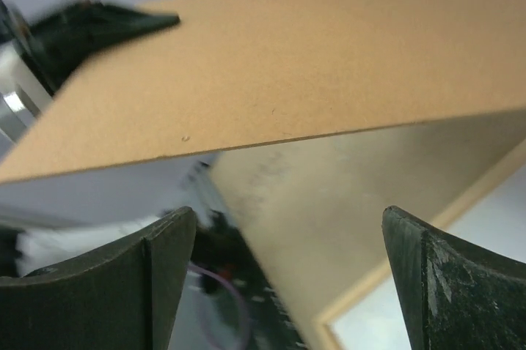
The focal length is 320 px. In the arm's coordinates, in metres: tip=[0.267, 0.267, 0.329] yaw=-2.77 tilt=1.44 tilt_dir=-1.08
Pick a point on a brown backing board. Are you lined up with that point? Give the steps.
Brown backing board: at (274, 71)
Spot straight below the gripper: (475, 292)
Offset right in the picture ≈ -0.019 m
Offset up in the picture ≈ 0.111 m
Picture right, in the arm's axes = (cos(yaw), sin(yaw)) = (cos(-2.77), sin(-2.77)) = (-0.932, -0.363)
Picture up, in the arm's axes = (-sin(yaw), cos(yaw)) = (0.363, -0.932)
Move = offset right × picture right + offset up × picture up = -0.019 × (-0.932, -0.363) + 0.111 × (0.363, -0.932) = (0.058, -0.097) m
Goal = tip + move = (0.267, 0.267) + (0.058, -0.097) = (0.325, 0.170) m
Length of the move = √(0.058² + (-0.097)²) = 0.113 m
Lined up (within 0.02 m)? 0.113 ≥ 0.02, so no
